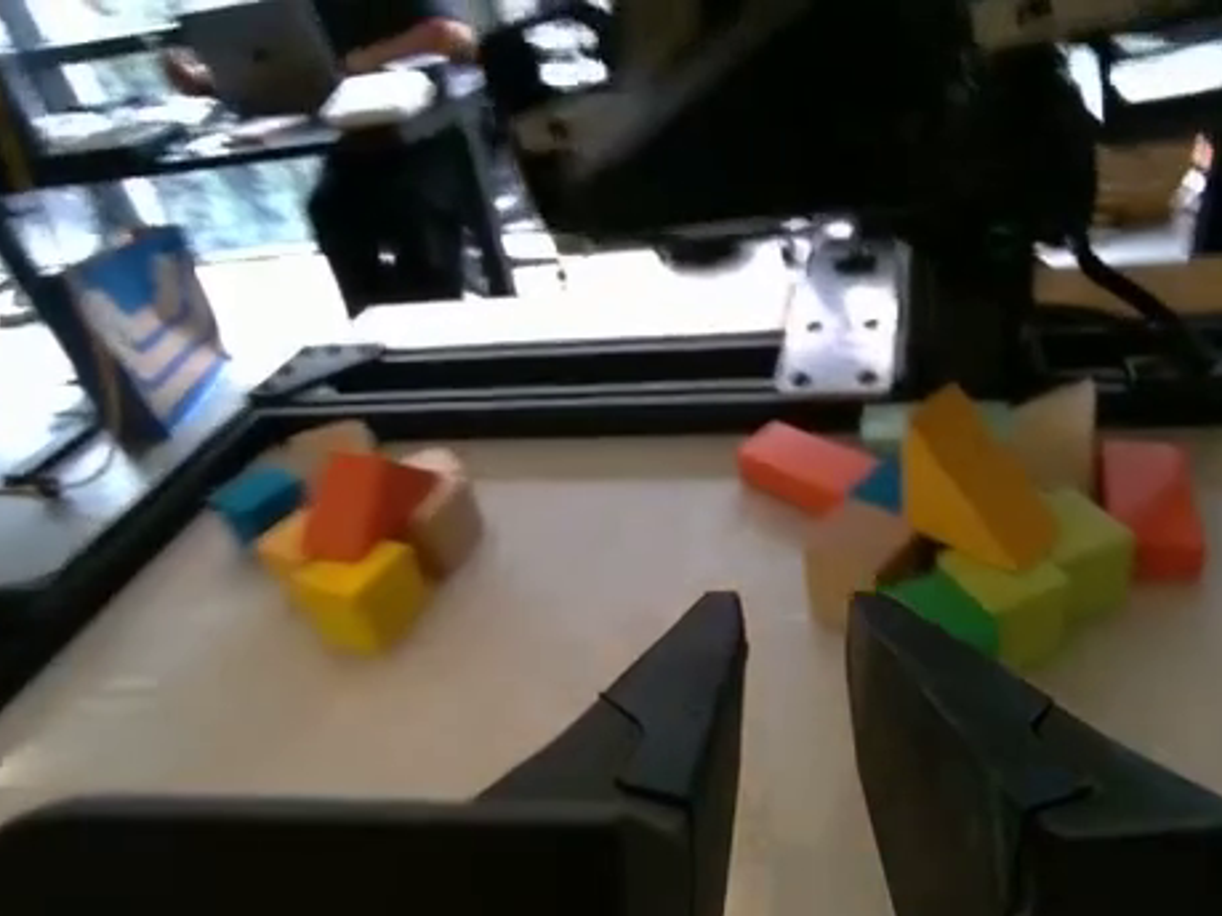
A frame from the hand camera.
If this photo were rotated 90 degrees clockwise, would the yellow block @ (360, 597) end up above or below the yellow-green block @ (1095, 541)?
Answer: above
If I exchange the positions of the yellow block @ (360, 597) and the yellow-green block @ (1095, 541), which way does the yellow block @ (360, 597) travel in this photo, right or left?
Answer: right
